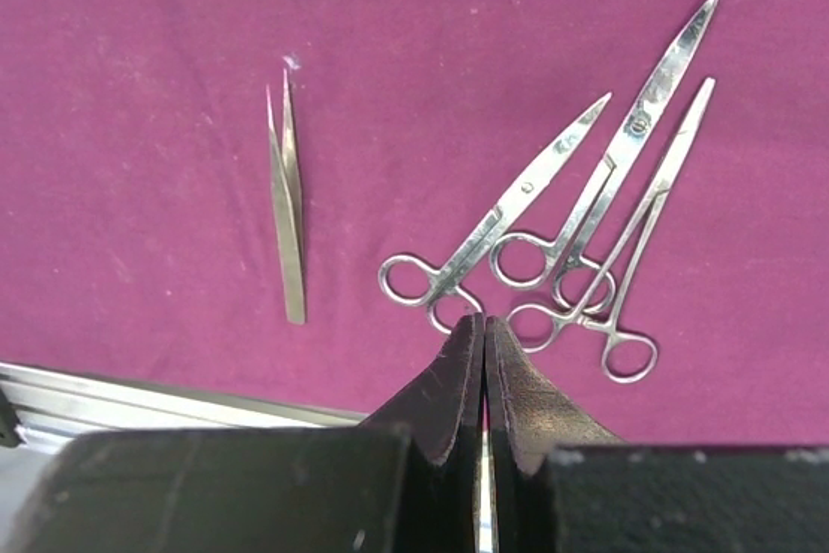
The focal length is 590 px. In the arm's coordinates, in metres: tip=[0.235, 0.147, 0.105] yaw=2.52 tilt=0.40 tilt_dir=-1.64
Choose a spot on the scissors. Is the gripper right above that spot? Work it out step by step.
Scissors: at (545, 165)
Spot straight below the gripper: (540, 179)
Gap right in the picture: about 0.002 m
Gap up in the picture: about 0.006 m
Picture right, in the arm's axes = (cos(yaw), sin(yaw)) = (cos(2.52), sin(2.52)) = (-0.813, 0.582)
Picture up, in the arm's axes = (-sin(yaw), cos(yaw)) = (-0.582, -0.813)
Move = gap right * picture right + gap up * picture up = 0.002 * (-0.813, 0.582) + 0.006 * (-0.582, -0.813) = (-0.005, -0.004) m
Target = tip + move = (0.235, 0.147) + (-0.005, -0.004) = (0.230, 0.143) m
Distance to move = sqrt((-0.005)^2 + (-0.004)^2) = 0.006 m
Lined up (within 0.02 m)? 0.006 < 0.02, so yes
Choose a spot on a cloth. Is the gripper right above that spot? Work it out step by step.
Cloth: at (450, 23)
Spot straight below the gripper: (540, 179)
Gap right in the picture: about -0.034 m
Gap up in the picture: about 0.057 m
Picture right, in the arm's axes = (cos(yaw), sin(yaw)) = (cos(2.52), sin(2.52)) = (-0.813, 0.582)
Picture up, in the arm's axes = (-sin(yaw), cos(yaw)) = (-0.582, -0.813)
Move = gap right * picture right + gap up * picture up = -0.034 * (-0.813, 0.582) + 0.057 * (-0.582, -0.813) = (-0.006, -0.066) m
Target = tip + move = (0.235, 0.147) + (-0.006, -0.066) = (0.229, 0.081) m
Distance to move = sqrt((-0.006)^2 + (-0.066)^2) = 0.066 m
Lined up (within 0.02 m)? 0.066 >= 0.02, so no
